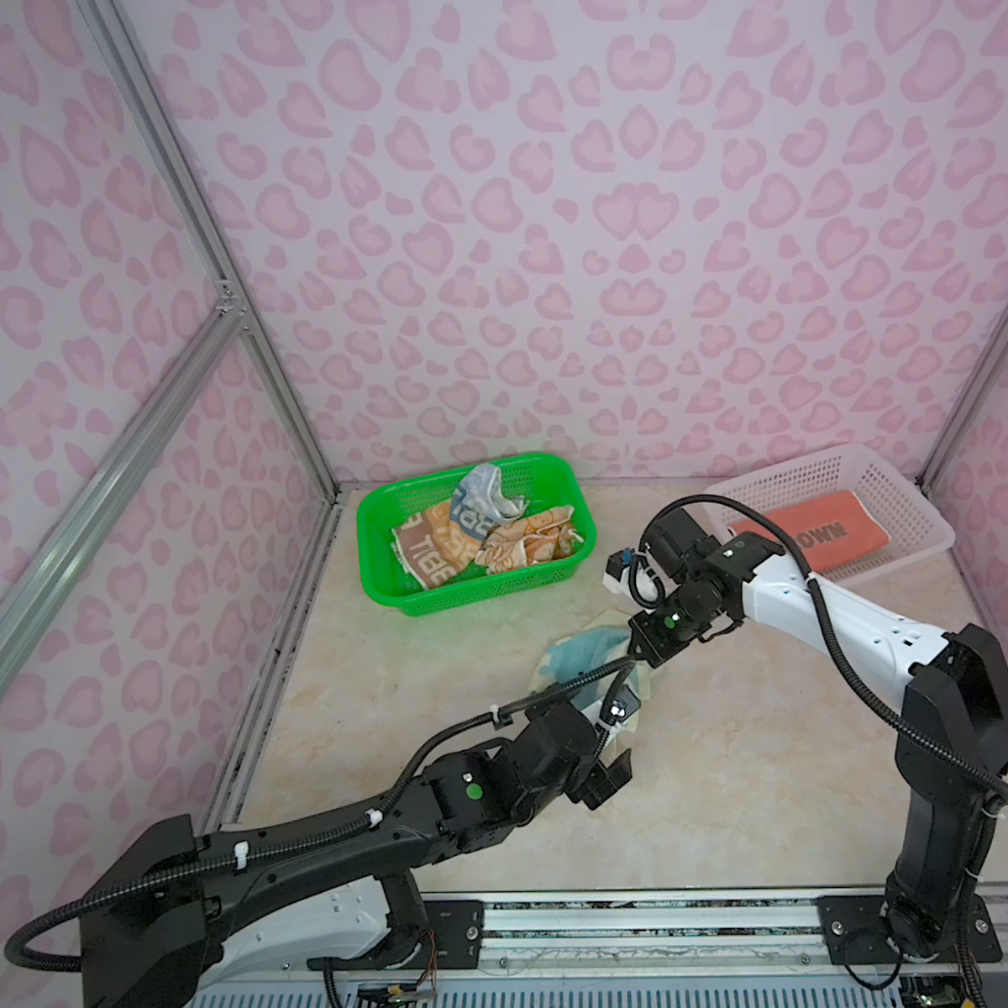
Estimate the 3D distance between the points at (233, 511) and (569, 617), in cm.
55.3
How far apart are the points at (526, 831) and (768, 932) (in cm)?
32.2
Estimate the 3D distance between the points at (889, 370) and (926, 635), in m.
0.71
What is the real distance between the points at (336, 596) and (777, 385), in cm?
84.8
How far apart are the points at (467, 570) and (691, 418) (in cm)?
48.8
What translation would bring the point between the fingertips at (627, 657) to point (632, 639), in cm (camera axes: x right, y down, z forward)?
0.1, -4.1, -10.3
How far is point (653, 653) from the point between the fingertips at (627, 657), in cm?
12.0
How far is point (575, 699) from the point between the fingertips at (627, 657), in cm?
14.0
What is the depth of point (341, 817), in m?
0.51
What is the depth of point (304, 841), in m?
0.47
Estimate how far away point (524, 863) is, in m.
0.80
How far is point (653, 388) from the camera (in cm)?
110.8
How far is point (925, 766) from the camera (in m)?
0.50
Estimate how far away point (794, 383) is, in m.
1.10
